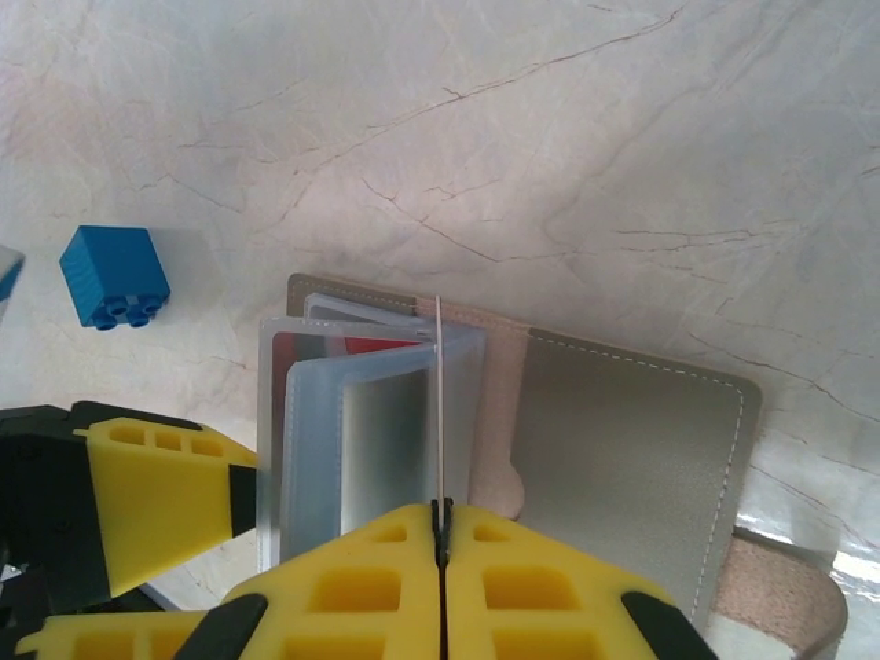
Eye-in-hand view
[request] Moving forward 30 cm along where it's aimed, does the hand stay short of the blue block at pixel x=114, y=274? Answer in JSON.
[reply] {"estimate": false}
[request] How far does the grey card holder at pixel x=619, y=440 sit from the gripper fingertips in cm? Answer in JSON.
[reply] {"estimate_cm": 7.0}
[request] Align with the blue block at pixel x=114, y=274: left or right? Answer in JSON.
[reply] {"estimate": "left"}
